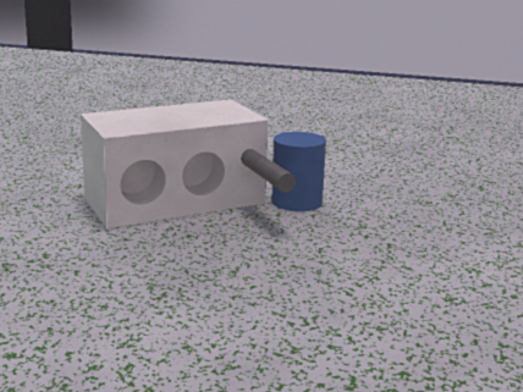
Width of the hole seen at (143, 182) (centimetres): 3.1 centimeters
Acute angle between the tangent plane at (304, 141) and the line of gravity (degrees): 89 degrees
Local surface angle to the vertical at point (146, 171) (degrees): 0 degrees
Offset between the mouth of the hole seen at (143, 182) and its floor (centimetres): 2.2 centimeters
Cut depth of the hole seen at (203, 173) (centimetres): 2.0 centimeters
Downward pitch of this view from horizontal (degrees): 21 degrees
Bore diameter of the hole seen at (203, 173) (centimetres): 3.1 centimeters
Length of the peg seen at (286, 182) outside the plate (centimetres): 5.4 centimeters
